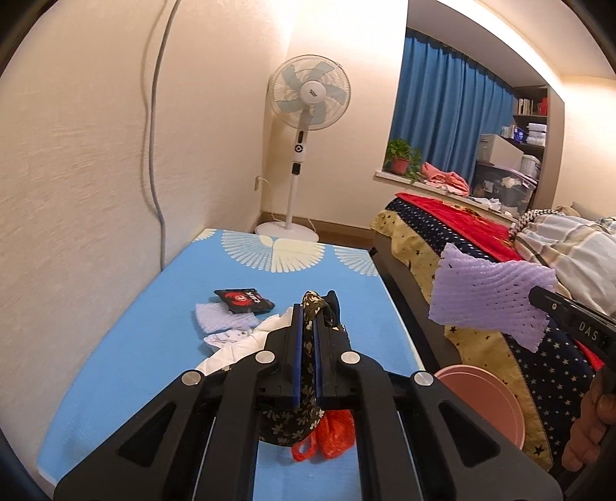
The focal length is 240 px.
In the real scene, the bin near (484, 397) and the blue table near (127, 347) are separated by 633 millimeters, point to point.
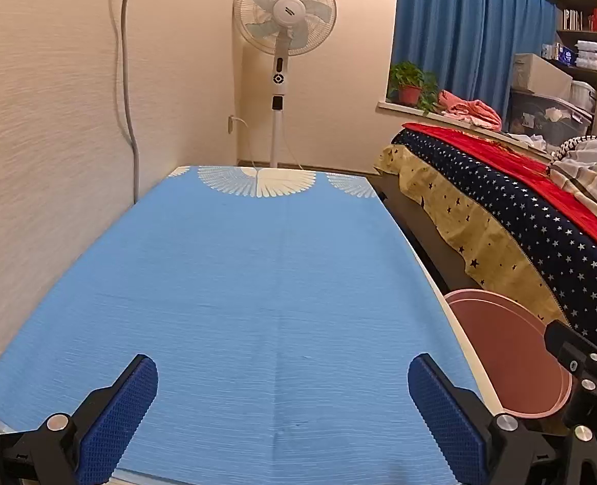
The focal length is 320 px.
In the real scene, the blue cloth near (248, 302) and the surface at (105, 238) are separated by 240 millimeters, point to point.
